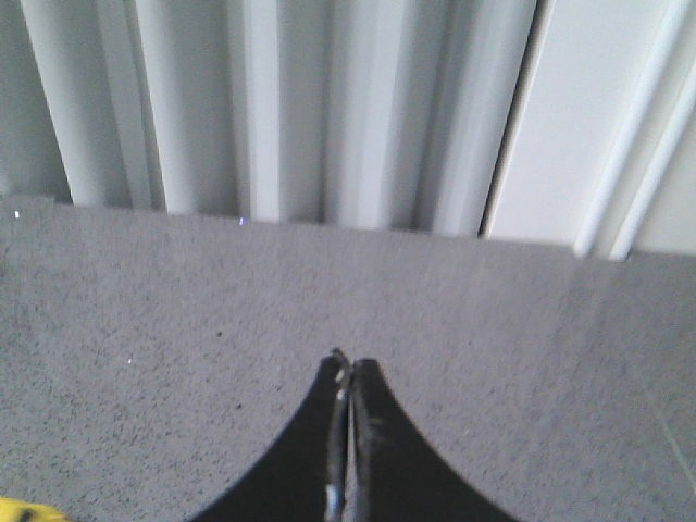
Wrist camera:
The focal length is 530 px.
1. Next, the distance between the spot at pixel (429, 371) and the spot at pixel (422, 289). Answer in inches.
4.7in
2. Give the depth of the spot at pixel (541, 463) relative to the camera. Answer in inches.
Maybe 16.9in.
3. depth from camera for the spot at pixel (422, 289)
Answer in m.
0.598m, roughly.
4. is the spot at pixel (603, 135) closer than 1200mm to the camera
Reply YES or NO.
YES
